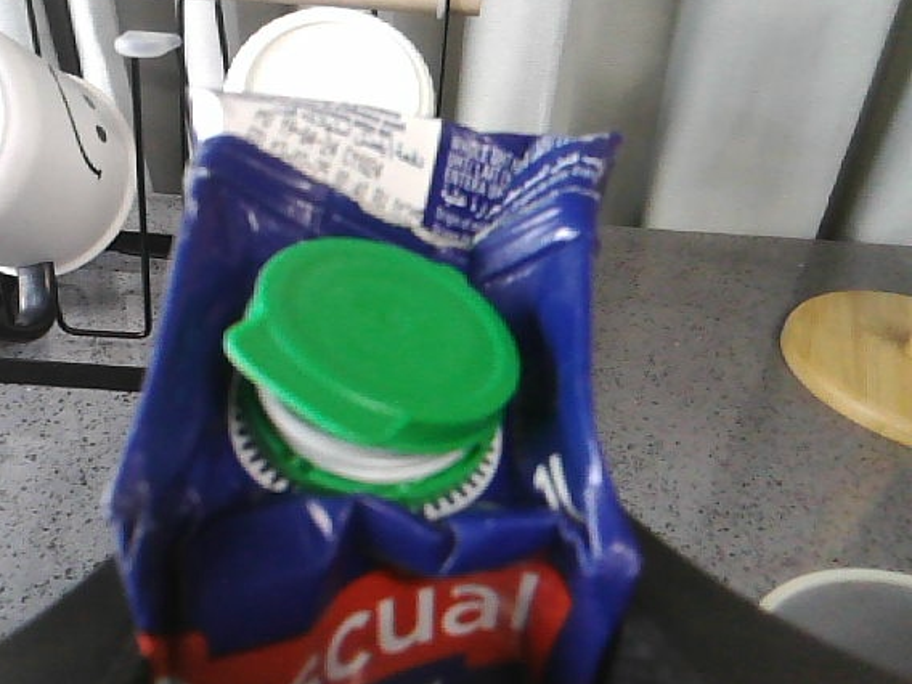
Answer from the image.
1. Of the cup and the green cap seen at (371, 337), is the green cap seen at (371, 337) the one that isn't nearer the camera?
no
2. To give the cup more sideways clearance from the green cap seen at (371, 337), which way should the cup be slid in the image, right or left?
left
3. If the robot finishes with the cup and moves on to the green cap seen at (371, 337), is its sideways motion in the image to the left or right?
right
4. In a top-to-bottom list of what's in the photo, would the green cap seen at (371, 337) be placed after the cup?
yes
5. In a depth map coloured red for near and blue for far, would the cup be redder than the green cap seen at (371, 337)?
no
